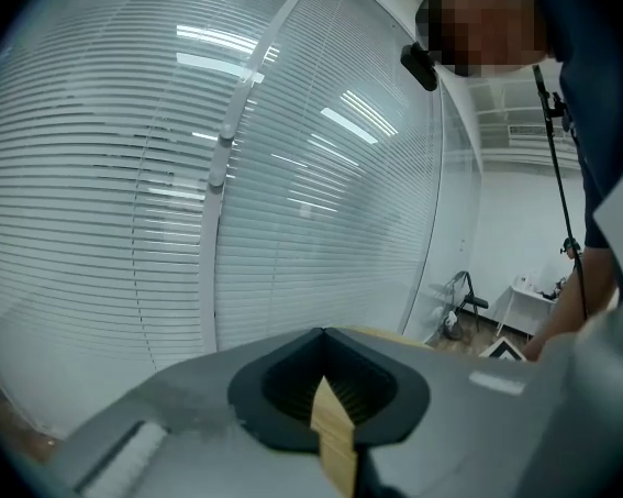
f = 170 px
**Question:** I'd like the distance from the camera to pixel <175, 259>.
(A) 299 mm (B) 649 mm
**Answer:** A

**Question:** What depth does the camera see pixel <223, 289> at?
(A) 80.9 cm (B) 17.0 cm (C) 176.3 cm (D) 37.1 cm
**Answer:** D

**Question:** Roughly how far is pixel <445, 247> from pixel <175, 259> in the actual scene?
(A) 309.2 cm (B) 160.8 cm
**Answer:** B

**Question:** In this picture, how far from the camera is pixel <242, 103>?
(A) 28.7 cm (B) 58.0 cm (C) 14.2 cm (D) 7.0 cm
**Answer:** A

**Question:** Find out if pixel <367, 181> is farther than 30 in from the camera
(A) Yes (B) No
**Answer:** B

